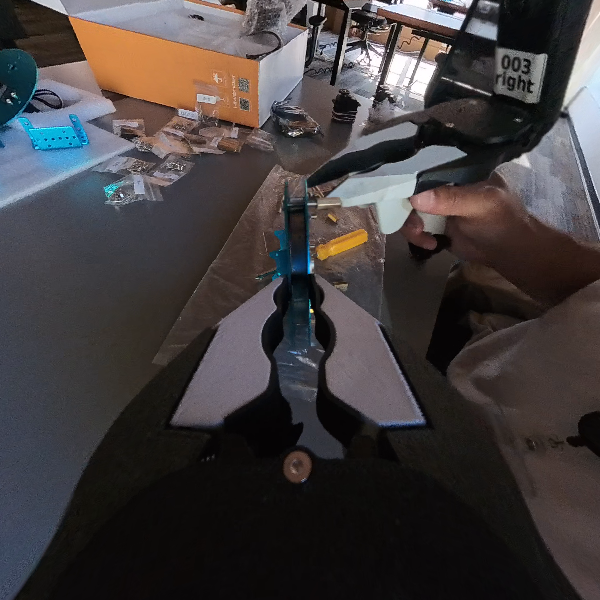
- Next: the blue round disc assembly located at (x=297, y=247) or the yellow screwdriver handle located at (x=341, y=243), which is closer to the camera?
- The blue round disc assembly
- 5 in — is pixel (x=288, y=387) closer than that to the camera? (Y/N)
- N
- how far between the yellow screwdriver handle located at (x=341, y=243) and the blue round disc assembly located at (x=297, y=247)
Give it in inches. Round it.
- 6 in
